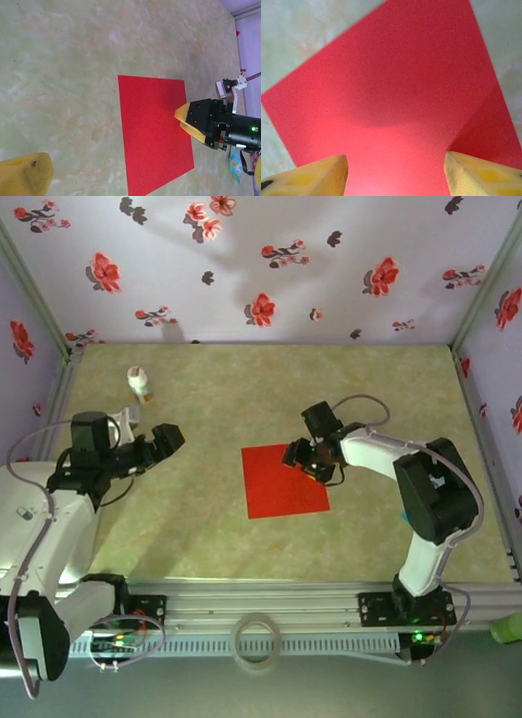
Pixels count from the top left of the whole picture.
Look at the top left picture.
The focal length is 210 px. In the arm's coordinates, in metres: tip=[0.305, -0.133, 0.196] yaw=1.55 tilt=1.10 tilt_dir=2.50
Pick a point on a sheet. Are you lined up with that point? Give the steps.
Sheet: pixel (148, 144)
Spot straight below the gripper: (21, 148)
Gap right in the image ≈ 0.198 m
Gap up in the image ≈ 0.011 m
Image right, in the arm's axes = (cos(yaw), sin(yaw)) = (cos(1.55), sin(1.55)) = (0.021, 1.000)
Image up, in the arm's axes = (-sin(yaw), cos(yaw)) = (-1.000, 0.021)
Move = gap right × image right + gap up × image up = 0.198 × (0.021, 1.000) + 0.011 × (-1.000, 0.021) = (-0.007, 0.198) m
Target = tip + move = (0.305, -0.133) + (-0.007, 0.198) = (0.298, 0.065) m
Length of the move = √((-0.007)² + 0.198²) = 0.198 m
Lined up (within 0.02 m)? 0.198 ≥ 0.02, so no
